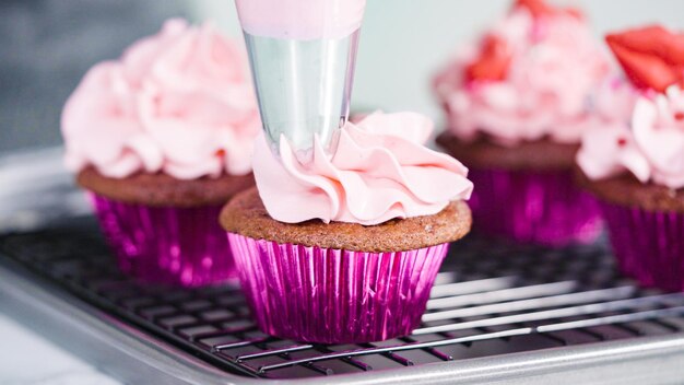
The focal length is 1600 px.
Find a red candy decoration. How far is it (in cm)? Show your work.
Pixel: (491, 60)
Opposite edges: (473, 80), (504, 41)
Apparent span = √((504 - 473)² + (80 - 41)²) = 50 px
Physical span ≈ 1.8 cm
Depth = focal length × physical span / apparent span = 1600 × 1.8 / 50 = 57.6 cm
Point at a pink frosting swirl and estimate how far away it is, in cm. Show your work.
Pixel: (363, 174)
Opposite edges: (258, 185), (463, 167)
Apparent span = √((463 - 258)² + (185 - 167)²) = 206 px
Physical span ≈ 5.7 cm
Depth = focal length × physical span / apparent span = 1600 × 5.7 / 206 = 44.3 cm
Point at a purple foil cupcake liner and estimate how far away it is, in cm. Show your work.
Pixel: (335, 289)
Opposite edges: (242, 284), (427, 295)
Apparent span = √((427 - 242)² + (295 - 284)²) = 185 px
Physical span ≈ 5.3 cm
Depth = focal length × physical span / apparent span = 1600 × 5.3 / 185 = 45.8 cm
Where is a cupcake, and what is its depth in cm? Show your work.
Pixel: (166, 151)
Opposite edges: (162, 280), (171, 20)
Apparent span = √((171 - 162)² + (280 - 20)²) = 260 px
Physical span ≈ 8.6 cm
Depth = focal length × physical span / apparent span = 1600 × 8.6 / 260 = 52.9 cm
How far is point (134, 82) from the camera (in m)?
0.541
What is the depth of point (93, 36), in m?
0.637
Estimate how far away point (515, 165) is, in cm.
58.6
